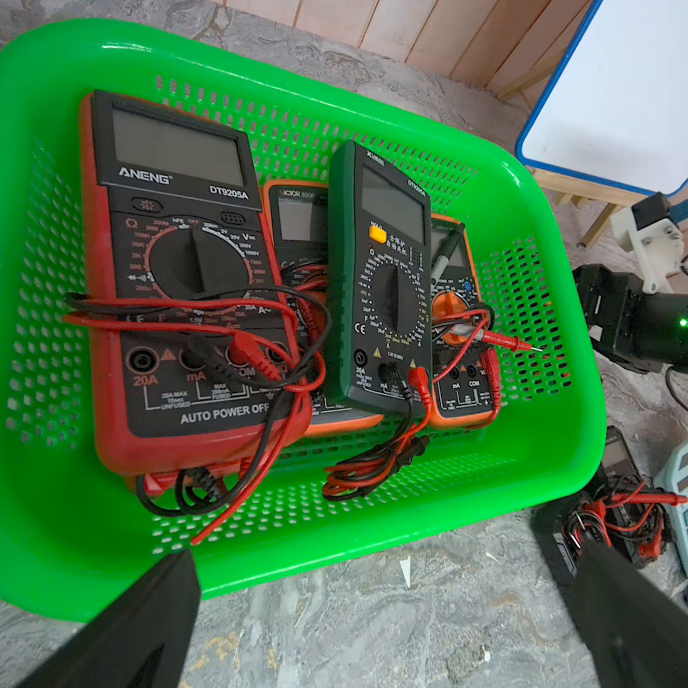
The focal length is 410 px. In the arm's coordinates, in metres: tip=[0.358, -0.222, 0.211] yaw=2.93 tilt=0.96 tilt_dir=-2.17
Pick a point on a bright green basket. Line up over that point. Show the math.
Bright green basket: pixel (5, 528)
Going straight down, the gripper lands at: (275, 541)
Offset right in the picture ≈ -0.093 m
Offset up in the picture ≈ 0.007 m
Picture right, in the arm's axes = (cos(yaw), sin(yaw)) = (cos(2.93), sin(2.93)) = (-0.978, 0.210)
Picture up, in the arm's axes = (-sin(yaw), cos(yaw)) = (-0.210, -0.978)
Move = offset right × picture right + offset up × picture up = -0.093 × (-0.978, 0.210) + 0.007 × (-0.210, -0.978) = (0.089, -0.026) m
Goal = tip + move = (0.358, -0.222) + (0.089, -0.026) = (0.447, -0.248) m
Length of the move = √(0.089² + (-0.026)²) = 0.093 m
Lined up before the move (within 0.02 m)? 0.093 ≥ 0.02, so no
